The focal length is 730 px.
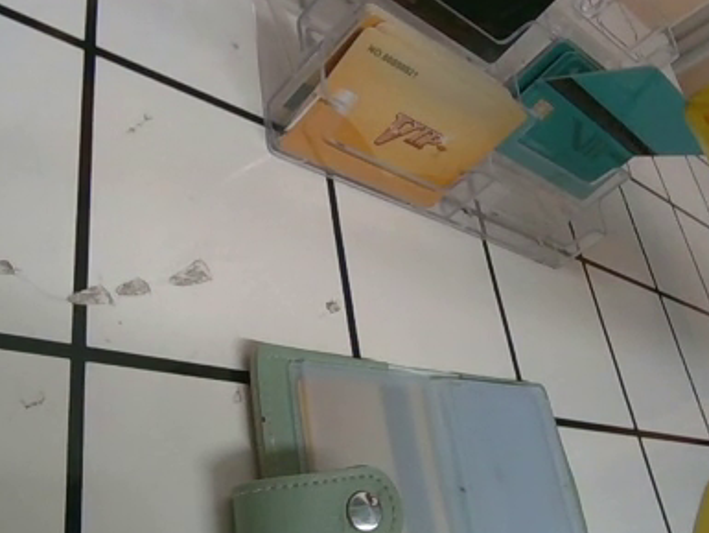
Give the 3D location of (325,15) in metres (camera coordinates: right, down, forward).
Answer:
(-0.014, -0.114, 0.327)

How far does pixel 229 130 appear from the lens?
25.1 centimetres

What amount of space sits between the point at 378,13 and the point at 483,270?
136mm

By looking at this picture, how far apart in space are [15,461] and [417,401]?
5.32 inches

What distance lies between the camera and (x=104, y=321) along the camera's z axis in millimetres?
186

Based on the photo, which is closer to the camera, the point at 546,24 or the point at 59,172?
the point at 59,172

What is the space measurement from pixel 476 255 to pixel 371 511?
0.561 feet

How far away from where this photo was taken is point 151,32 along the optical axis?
244mm

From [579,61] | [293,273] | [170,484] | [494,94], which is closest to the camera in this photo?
[170,484]

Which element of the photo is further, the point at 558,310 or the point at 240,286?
the point at 558,310

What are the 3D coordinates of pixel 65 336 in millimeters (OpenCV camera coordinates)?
(-71, 17, 177)

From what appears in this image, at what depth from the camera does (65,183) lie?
19.4cm

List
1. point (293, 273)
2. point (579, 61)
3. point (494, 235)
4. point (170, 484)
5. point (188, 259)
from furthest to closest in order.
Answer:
point (494, 235) → point (579, 61) → point (293, 273) → point (188, 259) → point (170, 484)

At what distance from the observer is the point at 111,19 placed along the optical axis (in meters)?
0.23

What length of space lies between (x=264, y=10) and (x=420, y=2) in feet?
0.22

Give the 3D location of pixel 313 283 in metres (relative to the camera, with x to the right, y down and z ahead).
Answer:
(-0.014, 0.006, 0.250)

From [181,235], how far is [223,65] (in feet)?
0.26

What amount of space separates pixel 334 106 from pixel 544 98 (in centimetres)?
11.0

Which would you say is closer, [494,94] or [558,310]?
[494,94]

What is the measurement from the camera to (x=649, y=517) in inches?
13.76

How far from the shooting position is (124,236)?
0.661ft

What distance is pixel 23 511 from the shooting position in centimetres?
15.4

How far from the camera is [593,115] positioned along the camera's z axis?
33.4 cm
